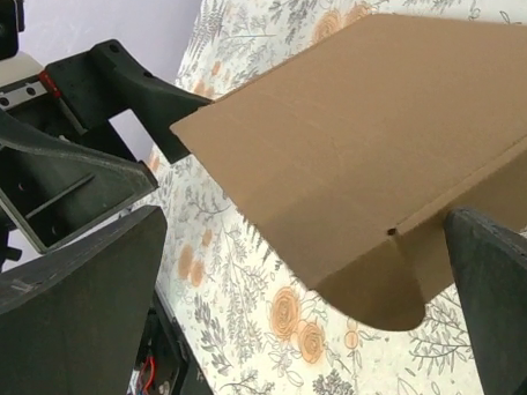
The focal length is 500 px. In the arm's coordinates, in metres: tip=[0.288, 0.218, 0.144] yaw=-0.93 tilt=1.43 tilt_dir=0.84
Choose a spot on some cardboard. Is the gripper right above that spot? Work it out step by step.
Cardboard: pixel (430, 114)
Spot straight below the gripper: (342, 224)
Error right in the picture: about 0.005 m
Error up in the picture: about 0.052 m
Picture right, in the arm's axes = (cos(yaw), sin(yaw)) = (cos(-0.93), sin(-0.93)) = (0.598, -0.802)
Picture up, in the arm's axes = (-sin(yaw), cos(yaw)) = (0.802, 0.598)
Move = error right * picture right + error up * picture up = 0.005 * (0.598, -0.802) + 0.052 * (0.802, 0.598) = (0.045, 0.027) m
Goal = tip + move = (0.288, 0.218) + (0.045, 0.027) = (0.333, 0.245) m
Length of the move = sqrt(0.045^2 + 0.027^2) = 0.052 m
Lined up (within 0.02 m)? 0.052 >= 0.02, so no
